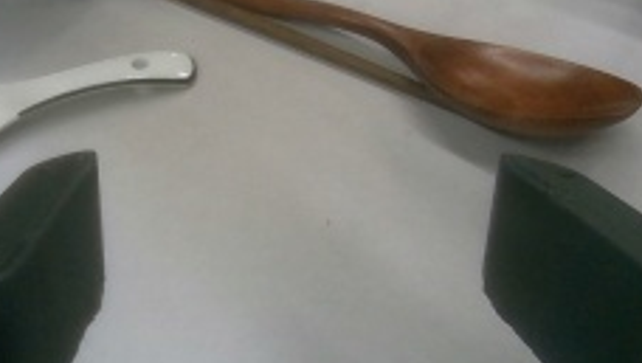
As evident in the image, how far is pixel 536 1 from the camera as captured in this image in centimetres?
22.9

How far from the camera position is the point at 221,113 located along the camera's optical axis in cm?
22.1

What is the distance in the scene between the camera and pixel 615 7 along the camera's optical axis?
223 millimetres

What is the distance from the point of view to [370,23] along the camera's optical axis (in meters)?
0.22

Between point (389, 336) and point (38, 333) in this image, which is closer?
point (38, 333)

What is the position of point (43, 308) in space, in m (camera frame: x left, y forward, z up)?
(0.033, 0.070, -0.015)

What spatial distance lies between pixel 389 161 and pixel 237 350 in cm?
7.6

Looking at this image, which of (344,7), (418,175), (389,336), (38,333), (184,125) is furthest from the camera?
(344,7)

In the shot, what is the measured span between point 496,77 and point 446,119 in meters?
0.02

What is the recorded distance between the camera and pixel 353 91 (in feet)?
0.72

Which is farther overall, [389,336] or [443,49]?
[443,49]

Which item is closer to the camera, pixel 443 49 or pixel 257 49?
pixel 443 49

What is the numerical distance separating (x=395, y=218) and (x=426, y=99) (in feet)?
0.15

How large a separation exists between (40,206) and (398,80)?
16.0 centimetres

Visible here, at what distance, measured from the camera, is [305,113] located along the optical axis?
216mm

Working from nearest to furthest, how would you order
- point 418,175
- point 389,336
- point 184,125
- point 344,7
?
point 389,336 < point 418,175 < point 184,125 < point 344,7

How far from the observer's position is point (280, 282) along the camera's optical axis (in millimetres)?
183

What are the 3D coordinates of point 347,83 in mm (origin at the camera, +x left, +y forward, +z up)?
(-9, 221, 35)

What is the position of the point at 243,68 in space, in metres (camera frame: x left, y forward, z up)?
(0.030, 0.231, 0.043)

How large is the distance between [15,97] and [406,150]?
0.15 meters

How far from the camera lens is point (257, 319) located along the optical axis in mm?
178

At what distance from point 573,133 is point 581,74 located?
1.8cm

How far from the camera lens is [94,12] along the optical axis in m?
0.26
